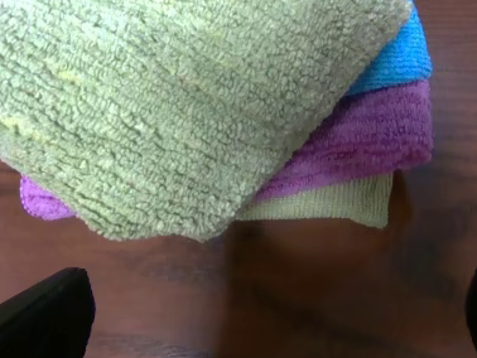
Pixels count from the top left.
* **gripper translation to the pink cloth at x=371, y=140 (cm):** 3.7 right, 0.6 up and 6.5 forward
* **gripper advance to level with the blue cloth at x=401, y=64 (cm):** 7.0
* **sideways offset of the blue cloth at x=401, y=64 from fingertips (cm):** 4.6 right
